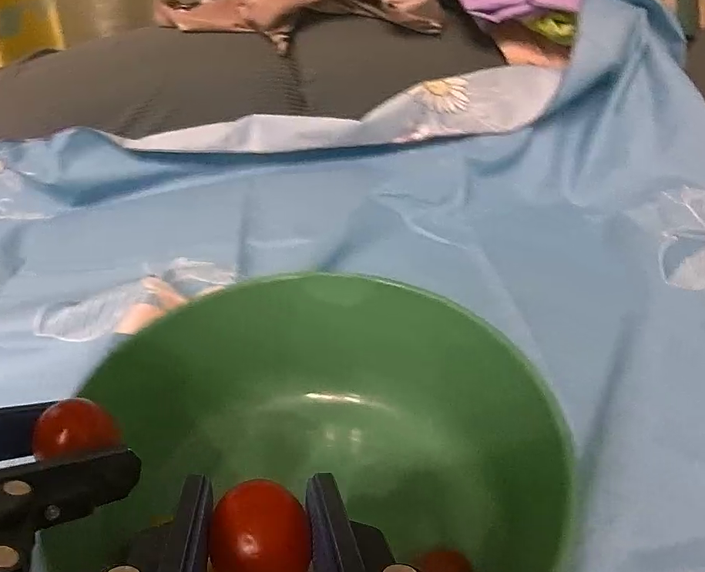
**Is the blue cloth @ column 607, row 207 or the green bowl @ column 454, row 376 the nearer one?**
the green bowl

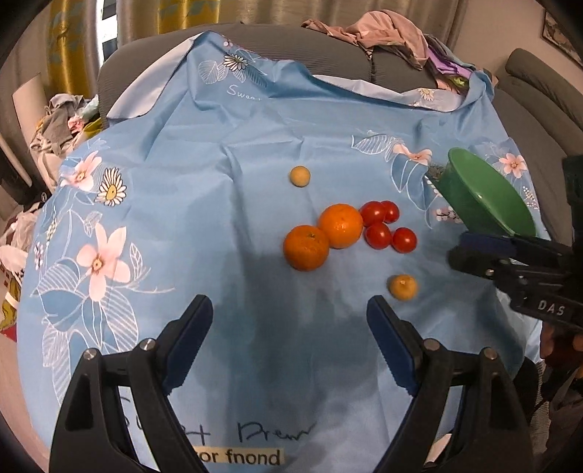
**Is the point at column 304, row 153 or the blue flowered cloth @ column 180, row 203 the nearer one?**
the blue flowered cloth @ column 180, row 203

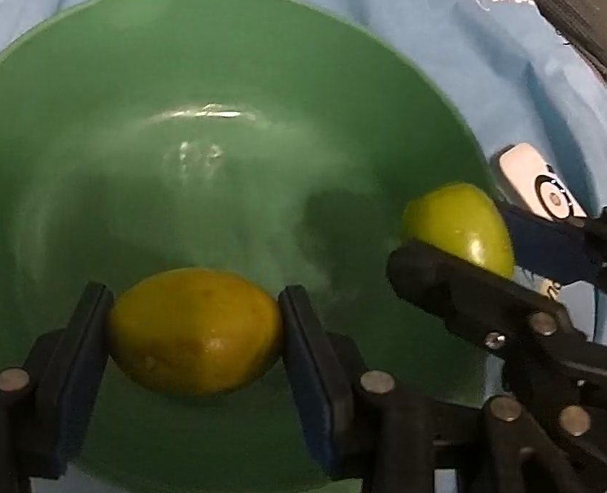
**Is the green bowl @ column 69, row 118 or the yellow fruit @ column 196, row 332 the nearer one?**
the yellow fruit

